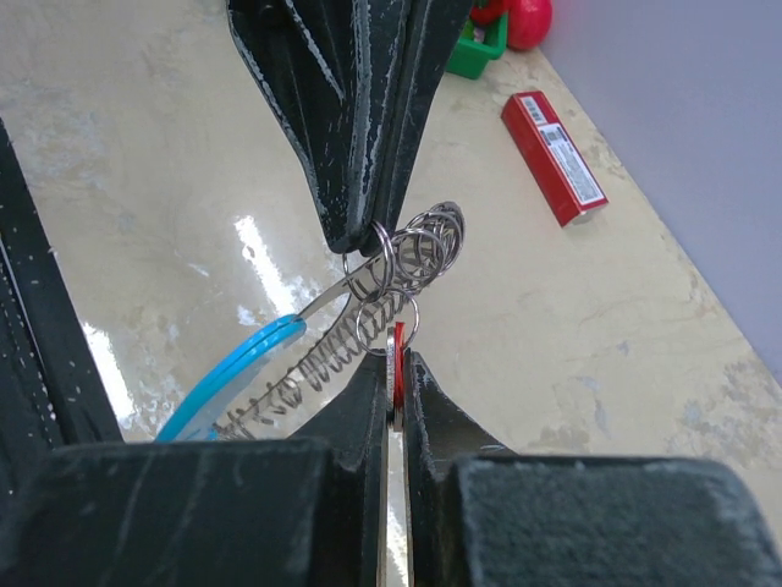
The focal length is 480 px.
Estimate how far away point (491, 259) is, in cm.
58.1
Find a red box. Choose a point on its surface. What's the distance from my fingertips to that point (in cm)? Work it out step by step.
Where the fingertips would meet: at (396, 358), depth: about 14.9 cm
Red box: at (571, 190), depth: about 59.4 cm
Ahead = object depth - fingertip depth = 59.4 - 14.9 = 44.5 cm
Right of the fingertips: about 21.3 cm
Down from the fingertips: about -15.5 cm
Straight-line distance = sqrt(ahead^2 + right^2 + down^2) = sqrt(44.5^2 + 21.3^2 + (-15.5)^2) = 51.7 cm
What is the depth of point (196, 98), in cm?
56.6
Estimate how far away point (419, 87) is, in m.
0.118
